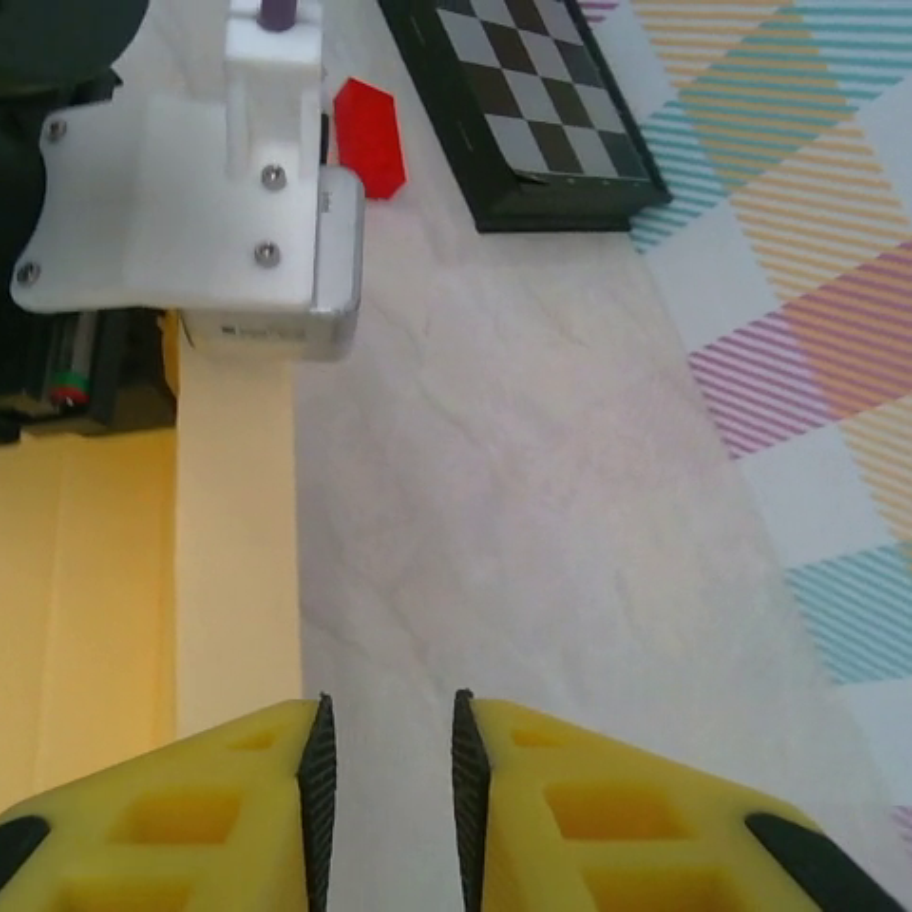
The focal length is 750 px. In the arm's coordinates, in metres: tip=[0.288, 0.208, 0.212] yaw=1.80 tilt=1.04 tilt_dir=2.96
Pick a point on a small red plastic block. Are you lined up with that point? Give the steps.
Small red plastic block: pixel (365, 113)
Going straight down, the gripper lands at: (47, 790)
Gap right in the image ≈ 0.099 m
Gap up in the image ≈ 0.352 m
Image right, in the arm's axes = (cos(yaw), sin(yaw)) = (cos(1.80), sin(1.80)) = (-0.227, 0.974)
Image up, in the arm's axes = (-sin(yaw), cos(yaw)) = (-0.974, -0.227)
Move = gap right × image right + gap up × image up = 0.099 × (-0.227, 0.974) + 0.352 × (-0.974, -0.227) = (-0.365, 0.017) m
Target = tip + move = (0.288, 0.208) + (-0.365, 0.017) = (-0.077, 0.225) m
Distance to move = √((-0.365)² + 0.017²) = 0.365 m
Lined up (within 0.02 m)? 0.365 ≥ 0.02, so no
